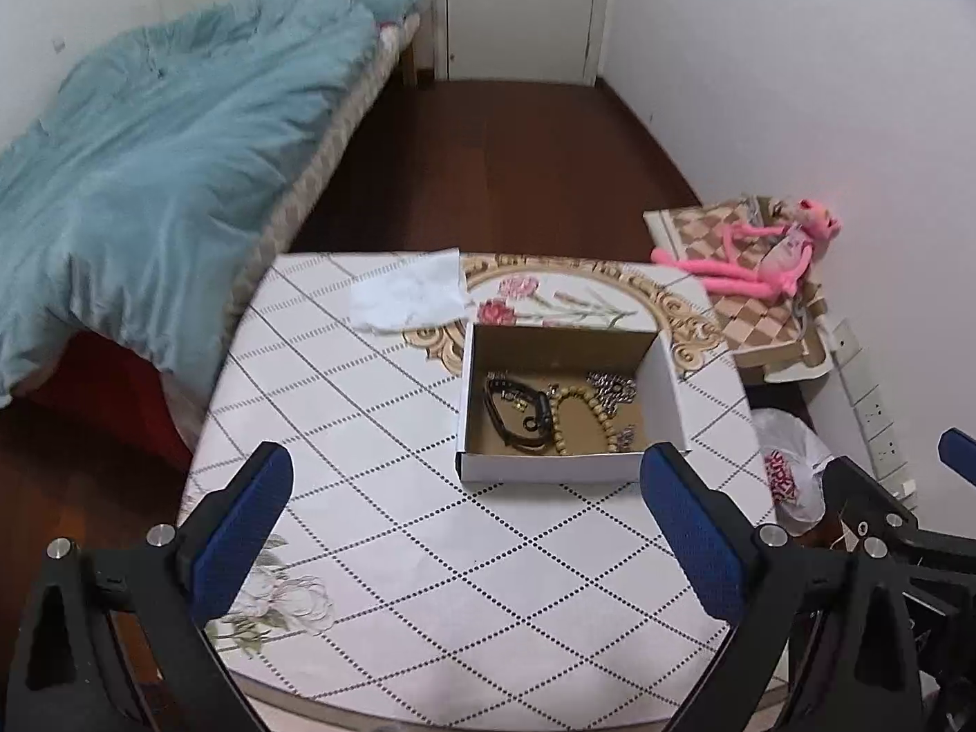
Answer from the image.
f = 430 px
What's the physical length of the white cloth?
Answer: 13.1 centimetres
Give the 3D distance separating the white cloth seen at x=424, y=293 and the teal blanket seen at x=121, y=218.
Answer: 36.7 centimetres
